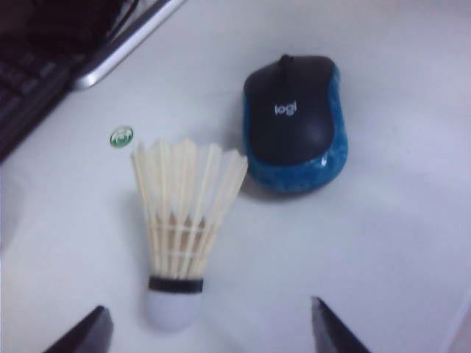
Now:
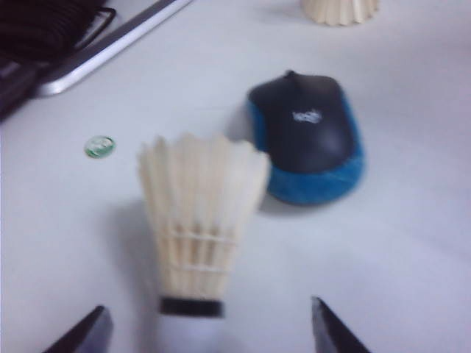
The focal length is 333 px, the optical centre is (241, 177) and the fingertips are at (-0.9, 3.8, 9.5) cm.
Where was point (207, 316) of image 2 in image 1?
[184, 293]
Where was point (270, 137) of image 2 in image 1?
[254, 131]
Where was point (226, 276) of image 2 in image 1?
[202, 260]
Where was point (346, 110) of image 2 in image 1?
[330, 98]
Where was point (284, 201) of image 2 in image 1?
[270, 189]
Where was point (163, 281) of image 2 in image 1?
[152, 262]
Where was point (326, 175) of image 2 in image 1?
[304, 166]
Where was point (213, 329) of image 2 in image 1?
[189, 303]
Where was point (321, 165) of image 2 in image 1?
[299, 157]
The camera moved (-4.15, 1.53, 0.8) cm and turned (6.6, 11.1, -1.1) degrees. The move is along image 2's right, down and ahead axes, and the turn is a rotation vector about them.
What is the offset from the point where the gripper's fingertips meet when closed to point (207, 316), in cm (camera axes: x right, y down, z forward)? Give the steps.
In image 1: (184, 293)
Lens distortion: small
Without the rotation = (184, 293) rotated by (-6.6, -11.1, 1.1) degrees = (107, 344)
Shift in x = 107 − 207 = -100 px
Pixels from centre = 107 − 241 = -134 px
Depth = (focal length × move right − pixels from centre × move ahead) / shift = (333 × (-4.15) − (-134) × 0.8) / (-100) = (-1381.95 − (-107.2)) / (-100) = -1274.75 / (-100) = 12.7 cm
Right of the camera = (x − centre x) × depth / focal length = (207 − 241) × 12.7 / 333 = -1.3 cm
Down from the camera = (y − centre y) × depth / focal length = (316 − 177) × 12.7 / 333 = 5.3 cm
Offset = (right, down, depth) − fingertips = (-1.3, 5.3, 12.7) − (-0.9, 3.8, 9.5) = (-0.4, 1.5, 3.2) cm
If I closed now, would that point be between the fingertips? no
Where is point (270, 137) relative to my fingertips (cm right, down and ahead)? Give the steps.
In image 1: (254, 131)
Lens distortion: small
Without the rotation = (254, 131) rotated by (-6.6, -11.1, 1.1) degrees = (190, 169)
Shift in x = 190 − 270 = -80 px
Pixels from centre = 190 − 241 = -51 px
Depth = (focal length × move right − pixels from centre × move ahead) / shift = (333 × (-4.15) − (-51) × 0.8) / (-80) = (-1381.95 − (-40.8)) / (-80) = -1341.15 / (-80) = 16.8 cm
Right of the camera = (x − centre x) × depth / focal length = (270 − 241) × 16.8 / 333 = 1.5 cm
Down from the camera = (y − centre y) × depth / focal length = (137 − 177) × 16.8 / 333 = -2.0 cm
Offset = (right, down, depth) − fingertips = (1.5, -2.0, 16.8) − (-0.9, 3.8, 9.5) = (2.4, -5.8, 7.3) cm
If I closed now, would that point be between the fingertips? no
